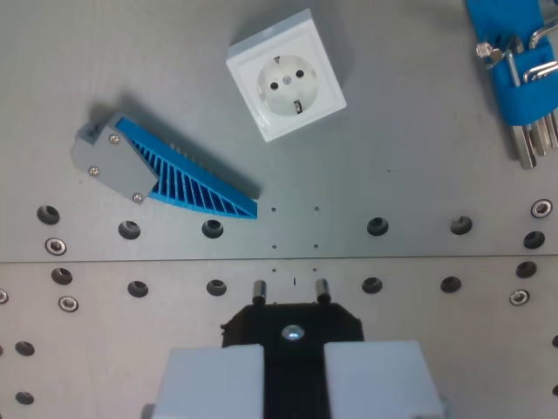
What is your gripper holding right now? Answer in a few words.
Nothing at all.
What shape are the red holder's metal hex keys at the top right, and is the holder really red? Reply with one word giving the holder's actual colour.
Blue
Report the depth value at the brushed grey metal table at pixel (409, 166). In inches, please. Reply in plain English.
Roughly 16.8 in from the viewpoint.
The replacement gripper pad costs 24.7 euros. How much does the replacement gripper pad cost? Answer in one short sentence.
The replacement gripper pad costs 24.7 euros.
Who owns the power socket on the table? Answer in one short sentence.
I can't tell from the photo who owns the socket.
